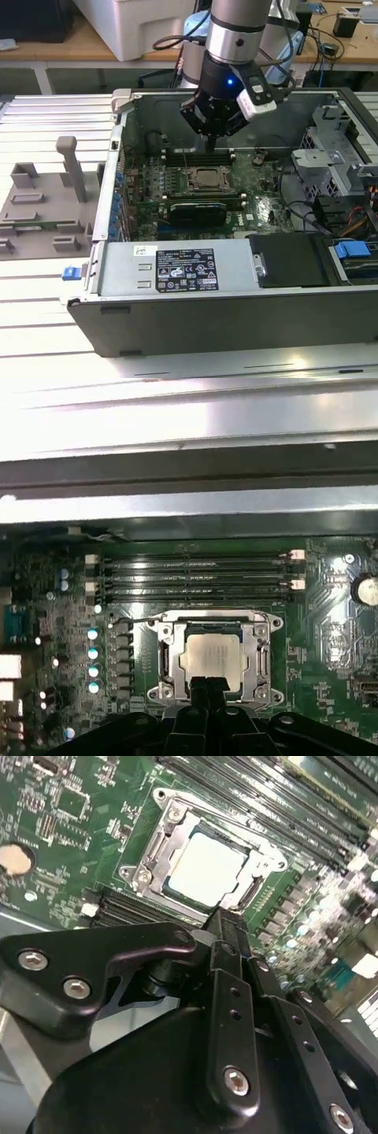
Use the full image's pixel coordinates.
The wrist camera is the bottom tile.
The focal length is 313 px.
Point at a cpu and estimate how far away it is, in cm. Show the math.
Pixel: (205, 870)
Opposite edges: (190, 898), (218, 842)
Apparent span = sqrt((218 - 190)**2 + (898 - 842)**2) = 63 px
True span ~ 4.4 cm
Distance = focal length * true span / apparent span = 313 * 4.4 / 63 = 21.9 cm
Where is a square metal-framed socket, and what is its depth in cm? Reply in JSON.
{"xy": [160, 844], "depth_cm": 20.2}
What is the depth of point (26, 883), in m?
0.215
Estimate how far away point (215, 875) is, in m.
0.216
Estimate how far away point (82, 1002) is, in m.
0.069
